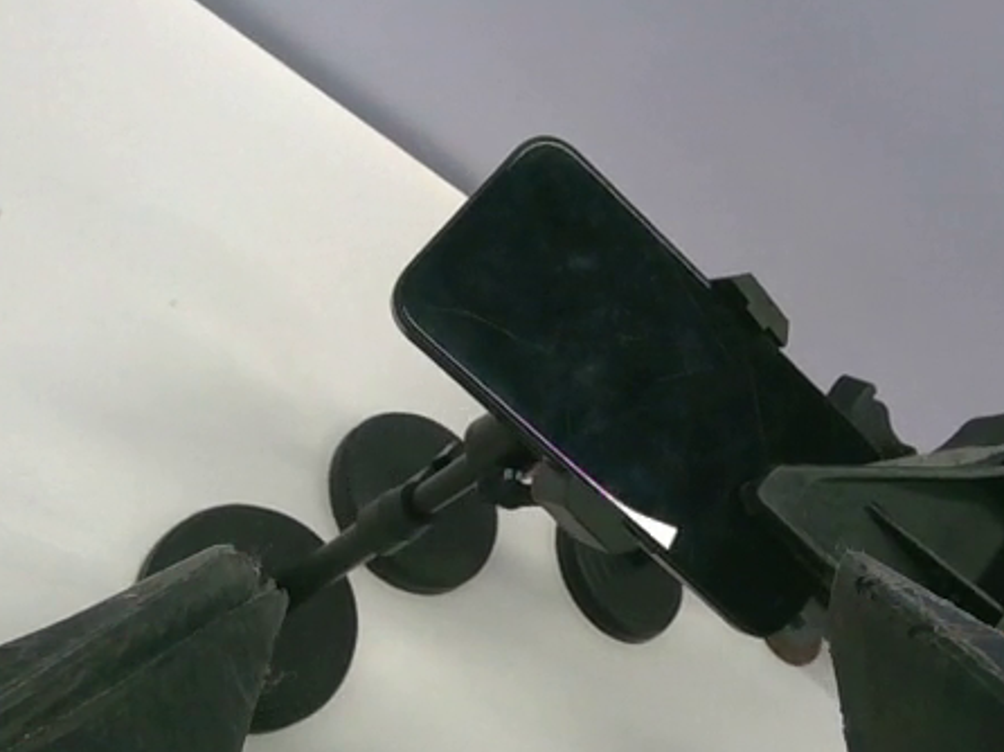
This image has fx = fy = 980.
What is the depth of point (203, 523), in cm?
47.4
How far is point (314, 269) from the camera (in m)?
0.610
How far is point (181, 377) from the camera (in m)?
0.512
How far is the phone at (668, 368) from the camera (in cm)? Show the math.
True size ≈ 6.5 cm
Edge pixels: (570, 473), (729, 304)
Size in pixels = sqrt((729 - 570)^2 + (473 - 304)^2) = 232 px
Distance from the camera = focal length * true size / size in pixels = 980 * 6.5 / 232 = 27.5 cm
